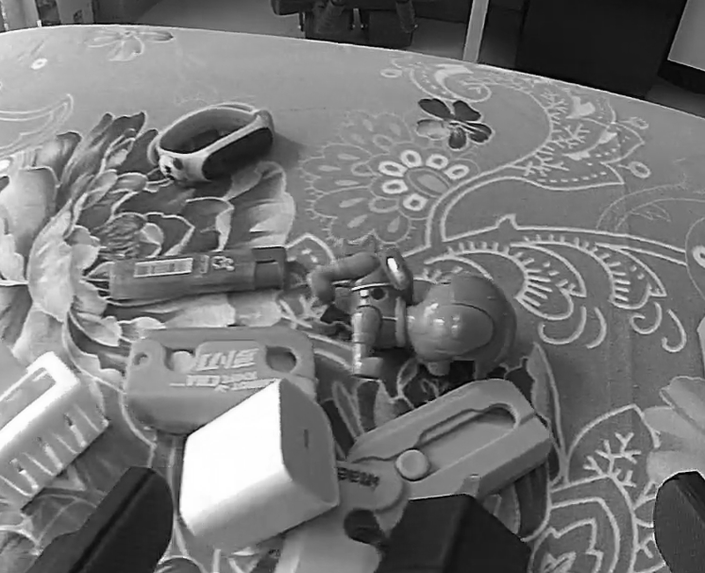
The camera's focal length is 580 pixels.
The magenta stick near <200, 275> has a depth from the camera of 24.4 cm.
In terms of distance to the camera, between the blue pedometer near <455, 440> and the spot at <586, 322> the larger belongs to the spot at <586, 322>.
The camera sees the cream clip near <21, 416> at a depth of 17.3 cm.
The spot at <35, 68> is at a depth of 37.9 cm.
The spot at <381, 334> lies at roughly 21.5 cm from the camera.
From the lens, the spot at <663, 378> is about 22.2 cm away.
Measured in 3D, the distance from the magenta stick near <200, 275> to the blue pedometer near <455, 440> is 12.7 cm.
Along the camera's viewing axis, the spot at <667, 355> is 23.0 cm out.
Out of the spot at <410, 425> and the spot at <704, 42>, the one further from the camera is the spot at <704, 42>.
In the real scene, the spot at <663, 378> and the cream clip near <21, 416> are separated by 25.3 cm, point to point.
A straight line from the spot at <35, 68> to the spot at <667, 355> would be 46.2 cm long.
